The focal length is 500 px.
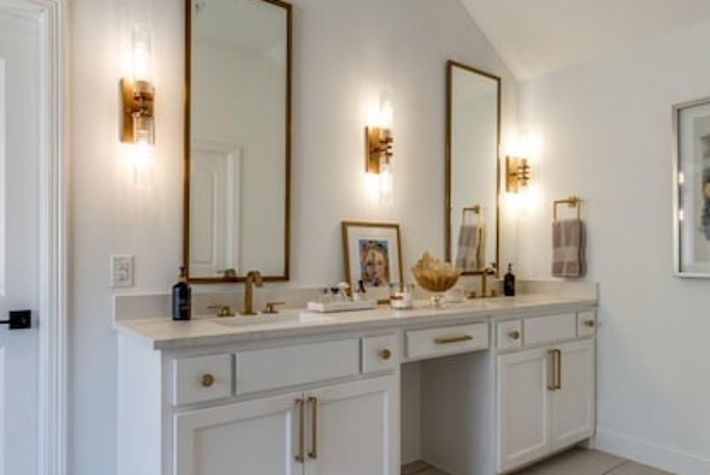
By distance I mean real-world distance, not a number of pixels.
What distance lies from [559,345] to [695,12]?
6.15 feet

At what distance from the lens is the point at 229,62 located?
2230mm

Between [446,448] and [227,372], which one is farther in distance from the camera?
[446,448]

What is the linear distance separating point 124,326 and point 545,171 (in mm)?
2739

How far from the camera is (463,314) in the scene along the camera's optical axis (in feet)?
7.57

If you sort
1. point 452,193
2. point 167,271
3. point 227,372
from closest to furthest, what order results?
point 227,372, point 167,271, point 452,193

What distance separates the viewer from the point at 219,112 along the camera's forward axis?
219cm

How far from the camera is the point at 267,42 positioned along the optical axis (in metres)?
2.35

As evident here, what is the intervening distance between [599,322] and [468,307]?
1060mm

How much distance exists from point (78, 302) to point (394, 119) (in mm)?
1865

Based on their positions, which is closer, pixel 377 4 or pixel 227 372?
pixel 227 372

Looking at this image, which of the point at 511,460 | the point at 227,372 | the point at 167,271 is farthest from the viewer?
the point at 511,460

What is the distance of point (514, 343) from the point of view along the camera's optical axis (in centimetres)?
257

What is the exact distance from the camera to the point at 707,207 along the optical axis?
262 centimetres

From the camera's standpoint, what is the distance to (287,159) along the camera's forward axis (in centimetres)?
238

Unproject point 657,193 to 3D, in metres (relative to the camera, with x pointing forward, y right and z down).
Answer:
(2.82, 1.67, -0.24)

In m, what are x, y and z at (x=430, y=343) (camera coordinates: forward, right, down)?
(2.21, 0.33, 0.47)

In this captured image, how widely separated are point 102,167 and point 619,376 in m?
2.95

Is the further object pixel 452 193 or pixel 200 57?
pixel 452 193

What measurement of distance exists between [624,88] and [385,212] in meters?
1.60

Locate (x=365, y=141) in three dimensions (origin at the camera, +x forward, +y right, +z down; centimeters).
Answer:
(271, 5, -52)

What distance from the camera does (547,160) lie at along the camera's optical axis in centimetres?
335

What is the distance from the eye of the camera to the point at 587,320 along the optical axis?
2.98 metres
